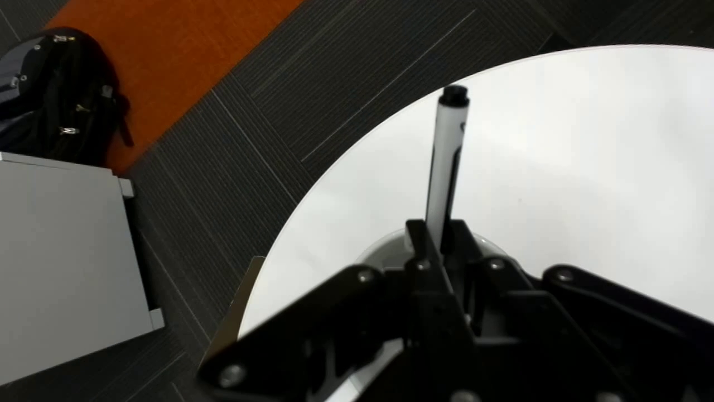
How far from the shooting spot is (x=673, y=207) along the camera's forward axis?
0.287 metres

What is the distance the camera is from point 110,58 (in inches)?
49.59

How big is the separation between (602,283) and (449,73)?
0.962 meters

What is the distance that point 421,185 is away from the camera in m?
0.326

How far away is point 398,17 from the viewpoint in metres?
1.045

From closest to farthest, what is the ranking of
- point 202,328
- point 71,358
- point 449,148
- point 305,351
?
1. point 305,351
2. point 449,148
3. point 71,358
4. point 202,328

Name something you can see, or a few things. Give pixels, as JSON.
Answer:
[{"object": "cup", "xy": [391, 252]}]

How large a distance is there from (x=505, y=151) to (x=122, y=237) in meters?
1.088

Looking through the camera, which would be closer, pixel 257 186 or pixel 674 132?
pixel 674 132

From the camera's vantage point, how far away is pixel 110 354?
1167 millimetres

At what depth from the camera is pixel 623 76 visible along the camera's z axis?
0.981ft

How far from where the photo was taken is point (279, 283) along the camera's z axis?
1.137 ft

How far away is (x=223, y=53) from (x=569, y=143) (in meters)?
1.086

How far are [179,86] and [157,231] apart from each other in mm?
425

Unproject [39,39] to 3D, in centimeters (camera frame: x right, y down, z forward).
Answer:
(-90.3, -45.9, 115.6)

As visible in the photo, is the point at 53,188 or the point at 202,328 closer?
the point at 53,188

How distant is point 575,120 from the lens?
0.304m

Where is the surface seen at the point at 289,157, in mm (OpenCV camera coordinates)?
(-188, -118, 1088)
